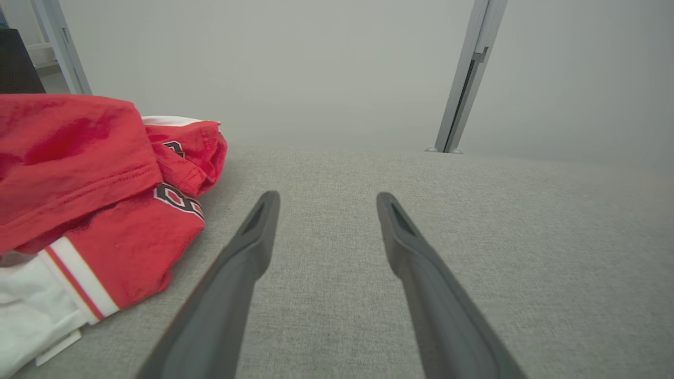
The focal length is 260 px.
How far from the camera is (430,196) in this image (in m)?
0.295

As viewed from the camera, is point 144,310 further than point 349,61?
No

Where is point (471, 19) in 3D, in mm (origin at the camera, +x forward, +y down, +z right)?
(551, -361, 299)

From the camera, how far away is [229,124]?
0.725 meters

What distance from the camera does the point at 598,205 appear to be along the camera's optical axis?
298mm

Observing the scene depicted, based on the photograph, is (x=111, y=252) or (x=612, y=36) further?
(x=612, y=36)

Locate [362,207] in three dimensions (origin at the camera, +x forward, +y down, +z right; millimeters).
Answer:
(275, 26, 28)

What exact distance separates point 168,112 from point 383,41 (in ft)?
2.001

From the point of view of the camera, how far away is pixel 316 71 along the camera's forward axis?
2.072ft

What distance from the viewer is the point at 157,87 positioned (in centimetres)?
67.9

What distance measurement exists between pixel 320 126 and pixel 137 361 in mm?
623

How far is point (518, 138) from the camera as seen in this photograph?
68.8cm

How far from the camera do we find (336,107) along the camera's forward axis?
0.676 meters

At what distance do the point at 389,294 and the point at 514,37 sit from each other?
665 millimetres

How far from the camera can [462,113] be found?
2.188 feet

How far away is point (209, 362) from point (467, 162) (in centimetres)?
40.9

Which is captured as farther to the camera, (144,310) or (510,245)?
(510,245)

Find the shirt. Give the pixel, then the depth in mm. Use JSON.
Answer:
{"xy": [79, 179], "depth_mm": 175}
